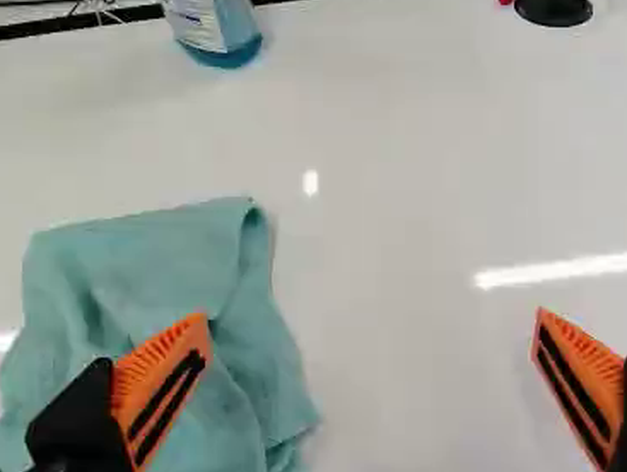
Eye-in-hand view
range offset the spot at pixel <569, 264> behind the spot at pixel <243, 460> = 5.6 cm
depth of the spot at pixel <416, 223> = 31.3 cm
spatial distance the spot at pixel <195, 129> to the spot at pixel <569, 264> = 35.1 cm
the spot at pixel <163, 363> distance from lens = 15.1 cm
depth at the spot at pixel <195, 129> = 41.2 cm
